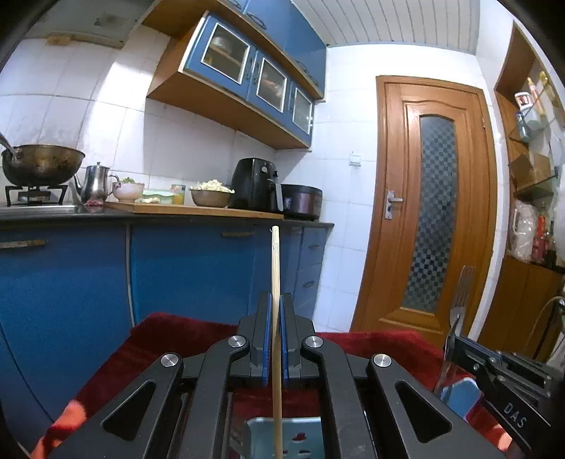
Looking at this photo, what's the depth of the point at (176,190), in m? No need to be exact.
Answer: Approximately 0.94 meters.
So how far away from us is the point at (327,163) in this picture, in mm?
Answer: 1439 millimeters.
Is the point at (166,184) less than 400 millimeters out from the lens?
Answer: No
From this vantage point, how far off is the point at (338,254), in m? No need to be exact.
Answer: 1.44 meters or so.
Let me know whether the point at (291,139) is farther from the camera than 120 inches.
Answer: No
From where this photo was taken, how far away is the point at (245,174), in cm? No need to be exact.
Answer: Close to 107 centimeters.
